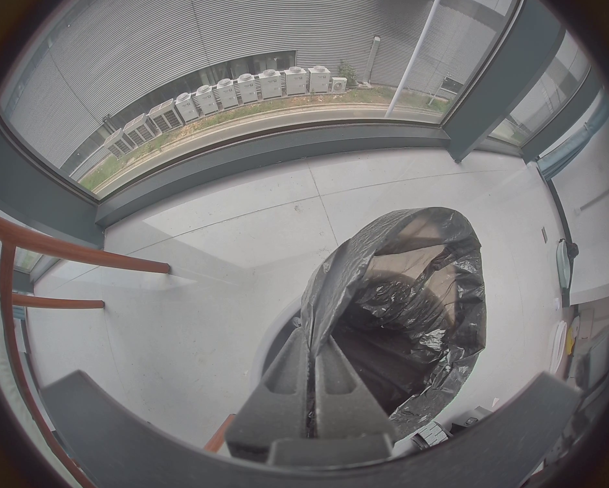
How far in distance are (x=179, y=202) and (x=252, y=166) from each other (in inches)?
9.66

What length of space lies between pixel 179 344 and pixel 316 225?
0.472m

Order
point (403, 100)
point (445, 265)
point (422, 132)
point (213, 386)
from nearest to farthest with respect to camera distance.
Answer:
point (445, 265) → point (213, 386) → point (403, 100) → point (422, 132)

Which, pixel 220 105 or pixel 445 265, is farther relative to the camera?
pixel 220 105

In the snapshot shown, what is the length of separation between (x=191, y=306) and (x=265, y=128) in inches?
20.51

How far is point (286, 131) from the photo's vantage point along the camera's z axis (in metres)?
0.441

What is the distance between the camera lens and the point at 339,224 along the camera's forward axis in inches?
16.92

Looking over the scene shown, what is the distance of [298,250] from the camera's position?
407mm

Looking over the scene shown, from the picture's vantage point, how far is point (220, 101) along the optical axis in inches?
11.87

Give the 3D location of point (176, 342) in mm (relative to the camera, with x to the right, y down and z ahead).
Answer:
(-328, 253, 330)

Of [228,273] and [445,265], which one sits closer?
[445,265]

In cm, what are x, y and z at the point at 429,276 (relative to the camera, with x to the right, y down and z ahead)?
(11.6, 3.0, 13.4)

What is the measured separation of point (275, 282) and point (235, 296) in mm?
101

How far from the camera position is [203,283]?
37.4cm

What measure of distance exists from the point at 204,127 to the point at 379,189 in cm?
52.5

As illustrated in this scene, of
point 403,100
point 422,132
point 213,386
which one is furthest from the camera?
point 422,132

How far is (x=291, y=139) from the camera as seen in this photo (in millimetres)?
434

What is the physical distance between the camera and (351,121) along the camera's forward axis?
46.5 cm

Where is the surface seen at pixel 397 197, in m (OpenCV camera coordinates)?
(0.281, -0.140, 0.462)

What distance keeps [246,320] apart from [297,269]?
6.65 inches

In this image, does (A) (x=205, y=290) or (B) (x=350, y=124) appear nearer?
(A) (x=205, y=290)

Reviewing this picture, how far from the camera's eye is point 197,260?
38.8cm

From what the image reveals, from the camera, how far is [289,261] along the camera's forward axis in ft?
1.309
